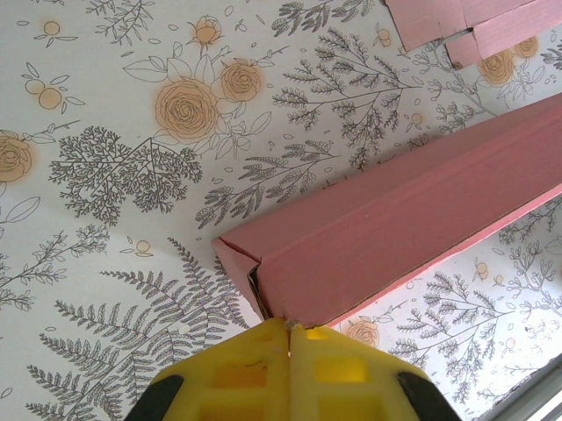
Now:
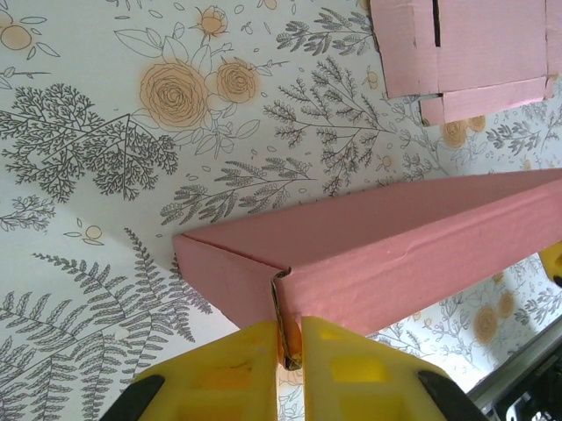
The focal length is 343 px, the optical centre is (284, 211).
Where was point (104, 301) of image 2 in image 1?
[164, 303]
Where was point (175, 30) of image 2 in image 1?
[174, 50]
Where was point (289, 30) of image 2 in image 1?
[283, 14]
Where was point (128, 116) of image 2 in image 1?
[150, 139]
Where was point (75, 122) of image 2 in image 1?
[108, 156]
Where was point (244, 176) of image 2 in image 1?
[266, 169]
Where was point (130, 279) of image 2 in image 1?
[181, 281]
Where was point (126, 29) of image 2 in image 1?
[132, 63]
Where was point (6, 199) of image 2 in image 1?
[71, 232]
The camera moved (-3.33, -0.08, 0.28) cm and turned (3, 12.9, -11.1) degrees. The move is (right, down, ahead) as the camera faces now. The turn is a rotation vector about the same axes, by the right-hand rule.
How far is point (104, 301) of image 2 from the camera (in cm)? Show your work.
Same point in image 1: (164, 303)
Lens distortion: small
Corrected for the turn = (164, 303) rotated by (-3, -12.9, 11.1) degrees = (45, 298)
Parallax in x = 45 - 104 = -59 px
Pixels from centre = 45 - 284 = -239 px
Depth = (focal length × move right - pixels from centre × move ahead) / parallax = (343 × (-3.33) - (-239) × 0.28) / (-59) = (-1142.19 - (-66.92)) / (-59) = -1075.27 / (-59) = 18.2 cm
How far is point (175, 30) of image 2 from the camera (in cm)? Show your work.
Same point in image 1: (174, 50)
Lens distortion: small
Corrected for the turn = (174, 50) rotated by (-3, -12.9, 11.1) degrees = (121, 31)
Parallax in x = 121 - 175 = -54 px
Pixels from centre = 121 - 284 = -163 px
Depth = (focal length × move right - pixels from centre × move ahead) / parallax = (343 × (-3.33) - (-163) × 0.28) / (-54) = (-1142.19 - (-45.64)) / (-54) = -1096.55 / (-54) = 20.3 cm
